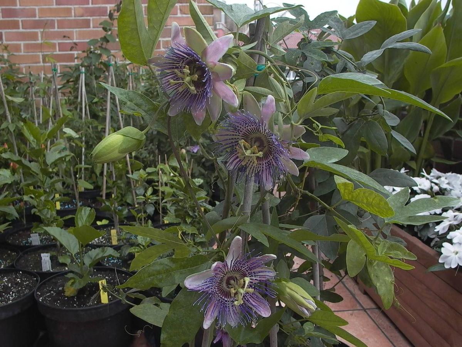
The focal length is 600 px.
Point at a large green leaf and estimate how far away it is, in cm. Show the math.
Pixel: (370, 90)
Edges: (323, 78), (448, 117)
Size in the image = sqrt((448 - 323)**2 + (117 - 78)**2) = 131 px
Actual size ~ 11.5 cm
Distance = focal length * actual size / size in the image = 600 * 11.5 / 131 = 52.7 cm
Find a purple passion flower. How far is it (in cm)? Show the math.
Pixel: (195, 74)
Edges: (175, 22), (212, 119)
Size in the image = sqrt((212 - 175)**2 + (119 - 22)**2) = 104 px
Actual size ~ 9.6 cm
Distance = focal length * actual size / size in the image = 600 * 9.6 / 104 = 55.4 cm
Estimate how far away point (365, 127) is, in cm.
78.3
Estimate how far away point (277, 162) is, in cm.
57.8
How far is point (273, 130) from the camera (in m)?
0.565
